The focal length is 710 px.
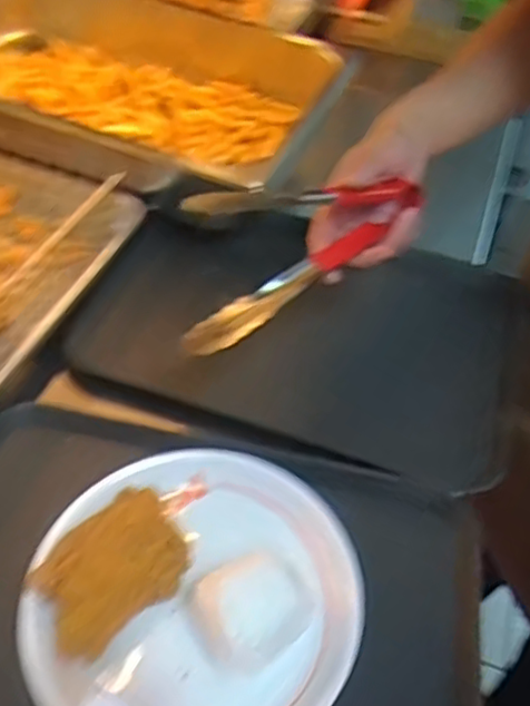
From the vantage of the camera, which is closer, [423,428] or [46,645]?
[46,645]

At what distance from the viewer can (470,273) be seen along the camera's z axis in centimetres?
76.2

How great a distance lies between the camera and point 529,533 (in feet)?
2.69

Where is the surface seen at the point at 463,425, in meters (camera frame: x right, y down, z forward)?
(0.217, 0.079, 0.780)

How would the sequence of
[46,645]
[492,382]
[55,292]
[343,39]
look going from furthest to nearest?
[343,39]
[492,382]
[55,292]
[46,645]

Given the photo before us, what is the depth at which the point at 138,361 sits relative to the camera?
0.68m

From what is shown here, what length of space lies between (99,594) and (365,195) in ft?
1.13

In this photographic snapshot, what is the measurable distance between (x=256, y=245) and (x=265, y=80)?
0.26 m

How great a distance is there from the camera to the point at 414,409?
79.5 centimetres

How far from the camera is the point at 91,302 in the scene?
0.66 meters

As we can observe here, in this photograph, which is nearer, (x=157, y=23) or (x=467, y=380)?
(x=467, y=380)

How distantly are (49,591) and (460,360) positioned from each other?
480 mm

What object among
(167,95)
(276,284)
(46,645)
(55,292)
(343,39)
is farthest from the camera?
(343,39)

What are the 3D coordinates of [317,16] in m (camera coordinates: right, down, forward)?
(0.085, -0.542, 1.121)

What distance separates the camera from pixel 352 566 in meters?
0.51

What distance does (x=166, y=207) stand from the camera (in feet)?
2.41

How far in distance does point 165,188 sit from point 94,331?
0.551 feet

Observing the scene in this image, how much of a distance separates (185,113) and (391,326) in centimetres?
36.7

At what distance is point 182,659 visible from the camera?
1.605 feet

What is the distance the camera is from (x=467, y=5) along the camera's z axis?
1188mm

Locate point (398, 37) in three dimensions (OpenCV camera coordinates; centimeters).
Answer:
(21.7, -51.5, 113.6)

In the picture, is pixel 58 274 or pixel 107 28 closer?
pixel 58 274

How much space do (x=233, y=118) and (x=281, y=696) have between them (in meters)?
0.64
